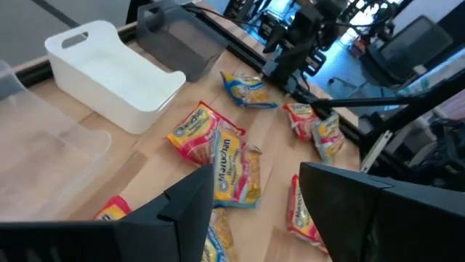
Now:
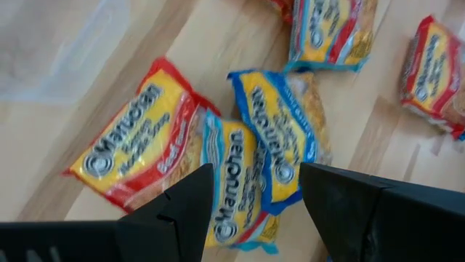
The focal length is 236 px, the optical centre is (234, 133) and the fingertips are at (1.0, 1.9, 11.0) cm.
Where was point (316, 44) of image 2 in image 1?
[223, 189]
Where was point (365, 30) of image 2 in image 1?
[255, 182]
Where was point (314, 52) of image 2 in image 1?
[222, 194]
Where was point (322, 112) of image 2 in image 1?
[231, 235]
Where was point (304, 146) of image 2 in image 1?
[214, 259]
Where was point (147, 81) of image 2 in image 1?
[102, 211]
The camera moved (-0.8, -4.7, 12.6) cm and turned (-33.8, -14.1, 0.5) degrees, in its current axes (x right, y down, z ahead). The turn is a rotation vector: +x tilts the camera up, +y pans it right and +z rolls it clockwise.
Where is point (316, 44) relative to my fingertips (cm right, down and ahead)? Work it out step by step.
In image 1: (223, 189)
Lens distortion: small
With the camera's turn undone = (223, 189) rotated by (33.8, 14.1, -0.5) degrees = (284, 44)
Parallax in x = 284 - 316 = -32 px
Pixels from centre = 284 - 234 = 50 px
Depth = (focal length * move right - pixels from centre * move ahead) / parallax = (236 * (-0.8) - 50 * 12.6) / (-32) = (-188.8 - 630) / (-32) = -818.8 / (-32) = 25.6 cm
Right of the camera = (x - centre x) * depth / focal length = (316 - 234) * 25.6 / 236 = 8.9 cm
Down from the camera = (y - centre y) * depth / focal length = (44 - 133) * 25.6 / 236 = -9.7 cm
From the fingertips = (right, down, depth) - fingertips = (8.9, -9.7, 25.6) - (1.0, 1.9, 11.0) = (7.9, -11.6, 14.6) cm
Between the fingers? no
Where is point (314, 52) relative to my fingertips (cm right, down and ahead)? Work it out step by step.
In image 1: (222, 194)
Lens distortion: small
With the camera's turn undone = (222, 194) rotated by (33.8, 14.1, -0.5) degrees = (283, 49)
Parallax in x = 283 - 314 = -31 px
Pixels from centre = 283 - 234 = 49 px
Depth = (focal length * move right - pixels from centre * move ahead) / parallax = (236 * (-0.8) - 49 * 12.6) / (-31) = (-188.8 - 617.4) / (-31) = -806.2 / (-31) = 26.0 cm
Right of the camera = (x - centre x) * depth / focal length = (314 - 234) * 26.0 / 236 = 8.8 cm
Down from the camera = (y - centre y) * depth / focal length = (52 - 133) * 26.0 / 236 = -8.9 cm
From the fingertips = (right, down, depth) - fingertips = (8.8, -8.9, 26.0) - (1.0, 1.9, 11.0) = (7.8, -10.8, 15.0) cm
Between the fingers? no
